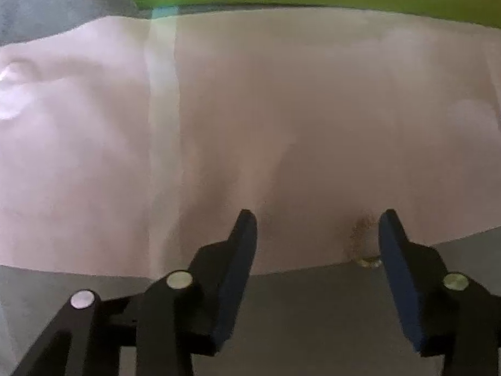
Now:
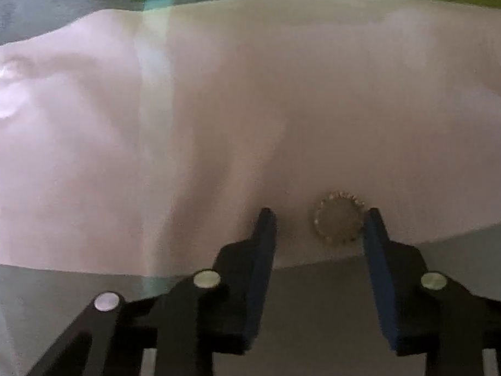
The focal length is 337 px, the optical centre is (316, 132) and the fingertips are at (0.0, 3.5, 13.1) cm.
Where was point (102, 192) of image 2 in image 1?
[109, 197]
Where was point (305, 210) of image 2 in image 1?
[311, 216]
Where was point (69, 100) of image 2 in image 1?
[75, 105]
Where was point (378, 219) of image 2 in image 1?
[395, 221]
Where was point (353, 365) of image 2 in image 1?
[360, 364]
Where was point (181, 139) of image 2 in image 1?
[189, 148]
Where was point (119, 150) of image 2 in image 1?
[126, 155]
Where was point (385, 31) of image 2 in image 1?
[386, 47]
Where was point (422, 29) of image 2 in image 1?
[420, 46]
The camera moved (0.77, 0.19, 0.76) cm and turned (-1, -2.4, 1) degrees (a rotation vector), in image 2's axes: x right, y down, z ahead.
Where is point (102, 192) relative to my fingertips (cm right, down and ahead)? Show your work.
In image 1: (109, 197)
Lens distortion: too large to triangulate
Depth ≈ 12.2 cm
Right of the camera ≈ -9.2 cm
Down from the camera ≈ 2.6 cm
From the fingertips = (right, down, depth) - fingertips = (-9.2, 2.6, 12.2) - (0.0, 3.5, 13.1) = (-9.2, -0.9, -0.9) cm
Between the fingers? no
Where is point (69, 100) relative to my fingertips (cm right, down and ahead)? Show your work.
In image 1: (75, 105)
Lens distortion: too large to triangulate
Depth ≈ 13.0 cm
Right of the camera ≈ -12.0 cm
Down from the camera ≈ -1.5 cm
From the fingertips = (right, down, depth) - fingertips = (-12.0, -1.5, 13.0) - (0.0, 3.5, 13.1) = (-12.0, -5.0, -0.1) cm
Between the fingers? no
